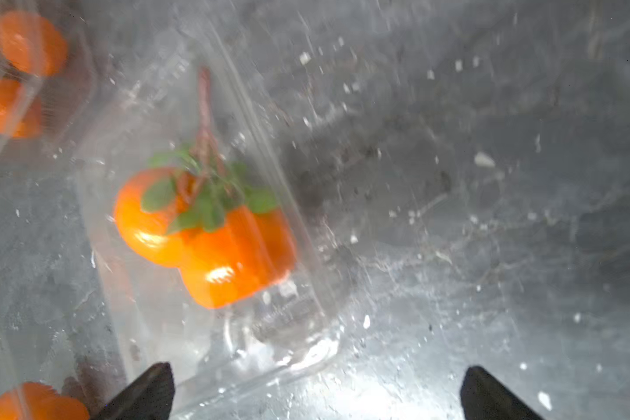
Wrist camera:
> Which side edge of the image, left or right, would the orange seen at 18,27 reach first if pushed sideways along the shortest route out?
Left.
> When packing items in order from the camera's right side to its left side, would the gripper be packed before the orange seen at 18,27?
Yes.
